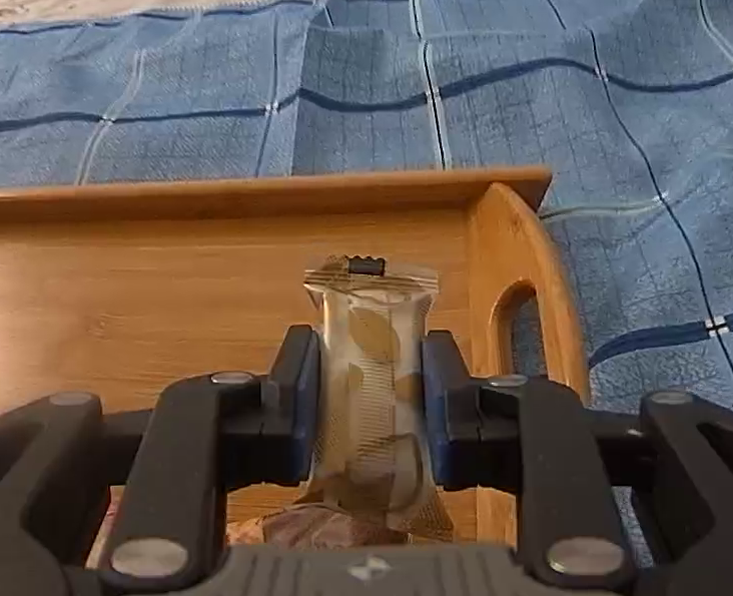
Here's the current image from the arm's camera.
How much farther than the surface at (592, 488) is the surface at (27, 94) from the camera? (Unit: cm) about 40.9 cm
Given the surface at (425, 152) and the surface at (31, 304), return the one farther from the camera. the surface at (425, 152)
Say the depth of the surface at (634, 2). (Unit: cm) about 47.1 cm
From where this photo was taken, how far away is the surface at (242, 66)? (Unit: cm) about 46.6 cm
What depth would a depth sensor at the camera report for the surface at (143, 131)? (Unit: cm) about 43.8 cm
